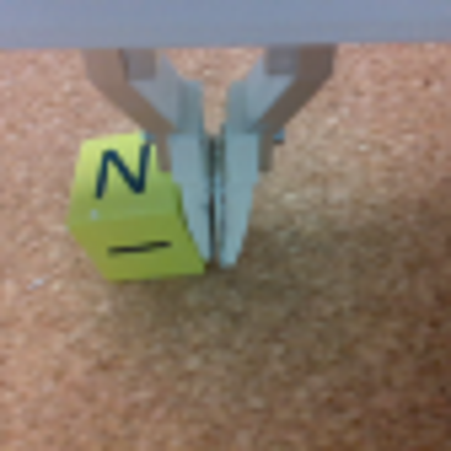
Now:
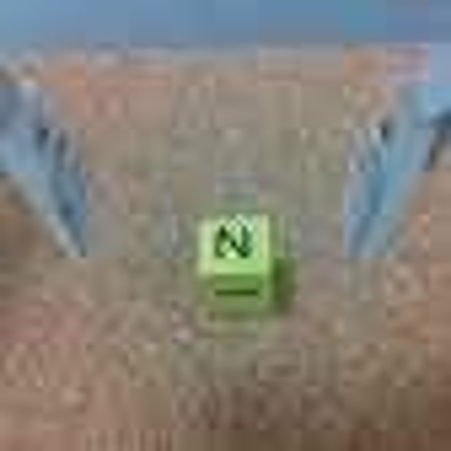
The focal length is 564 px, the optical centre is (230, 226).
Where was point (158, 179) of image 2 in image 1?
out of view
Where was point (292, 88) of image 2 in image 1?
out of view
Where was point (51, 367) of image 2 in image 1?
out of view
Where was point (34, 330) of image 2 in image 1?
out of view
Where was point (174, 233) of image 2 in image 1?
out of view
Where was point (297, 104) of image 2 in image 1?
out of view
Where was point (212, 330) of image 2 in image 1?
[12, 316]
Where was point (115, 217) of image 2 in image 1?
out of view
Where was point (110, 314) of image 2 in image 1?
out of view
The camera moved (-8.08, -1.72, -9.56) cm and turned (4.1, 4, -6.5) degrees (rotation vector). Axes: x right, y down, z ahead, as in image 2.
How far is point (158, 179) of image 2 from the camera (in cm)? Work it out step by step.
Same point in image 1: out of view, so can't triangulate
Estimated depth ≈ 35.2 cm
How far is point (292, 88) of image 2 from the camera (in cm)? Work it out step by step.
Same point in image 1: out of view, so can't triangulate
Estimated depth ≈ 40.2 cm
